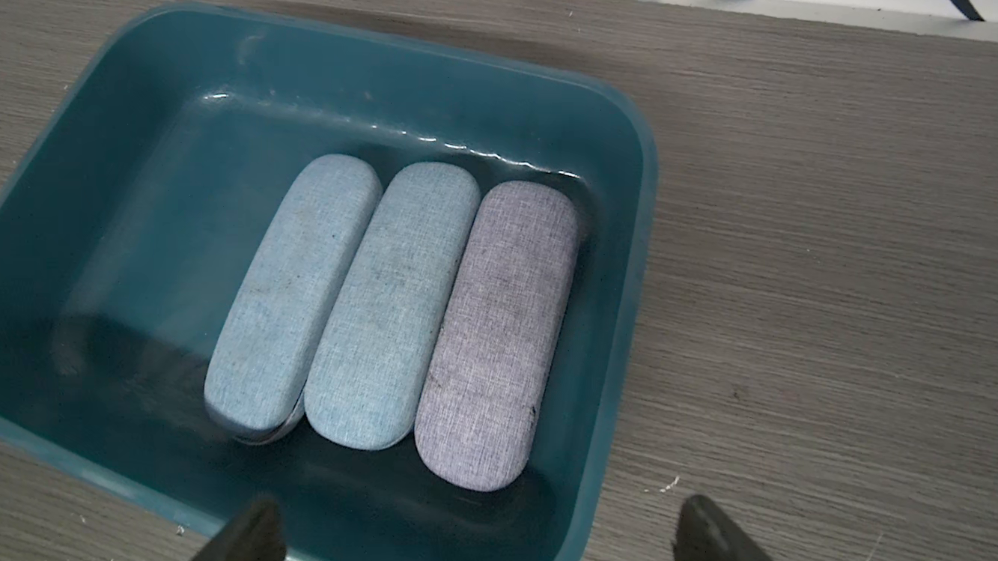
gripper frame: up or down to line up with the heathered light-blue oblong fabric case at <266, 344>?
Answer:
Down
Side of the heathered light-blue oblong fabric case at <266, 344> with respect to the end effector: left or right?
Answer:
Left
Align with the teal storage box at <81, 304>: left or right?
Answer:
Left
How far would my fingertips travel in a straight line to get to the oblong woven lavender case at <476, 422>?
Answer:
Roughly 15.1 centimetres
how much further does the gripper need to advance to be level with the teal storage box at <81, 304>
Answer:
Roughly 20.0 centimetres
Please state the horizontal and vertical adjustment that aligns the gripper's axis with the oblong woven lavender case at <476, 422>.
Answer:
Left by 0.7 centimetres; down by 9.7 centimetres
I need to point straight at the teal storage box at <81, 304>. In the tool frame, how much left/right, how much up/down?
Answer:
Left by 25.7 centimetres; down by 9.2 centimetres
